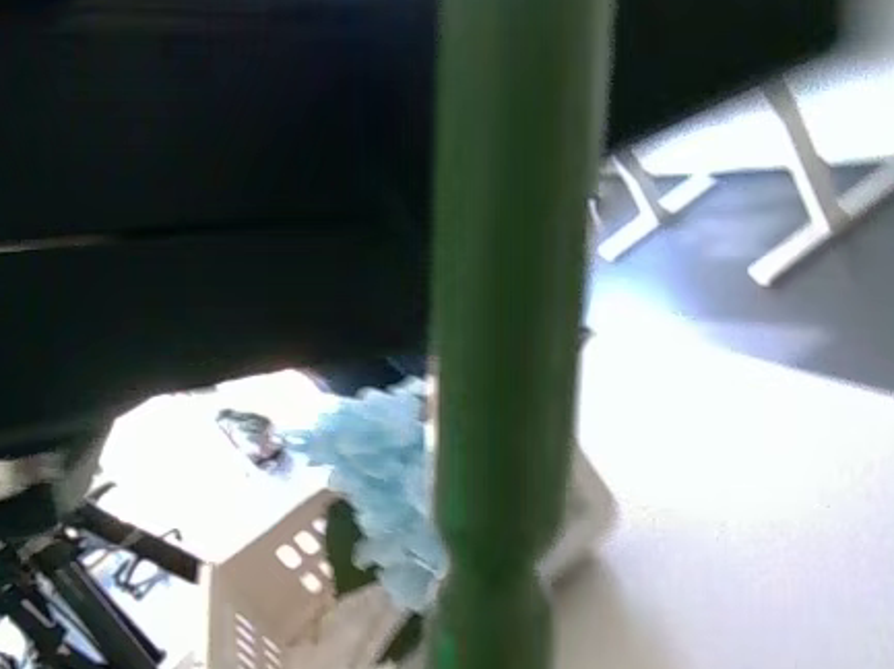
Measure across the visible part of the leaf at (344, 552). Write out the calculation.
Physical size ~ 6.8 cm
Edge pixels: (328, 512), (358, 587)
Size in pixels = sqrt((358 - 328)**2 + (587 - 512)**2) = 81 px
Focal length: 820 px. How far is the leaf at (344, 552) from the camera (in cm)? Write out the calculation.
Depth = focal length * physical size / size in pixels = 820 * 6.8 / 81 = 68.8 cm
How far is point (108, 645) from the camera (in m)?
1.074
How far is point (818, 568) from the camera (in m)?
0.533
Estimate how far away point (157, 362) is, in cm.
9.3
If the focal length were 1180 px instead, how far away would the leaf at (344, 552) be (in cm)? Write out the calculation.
Depth = focal length * physical size / size in pixels = 1180 * 6.8 / 81 = 99.1 cm
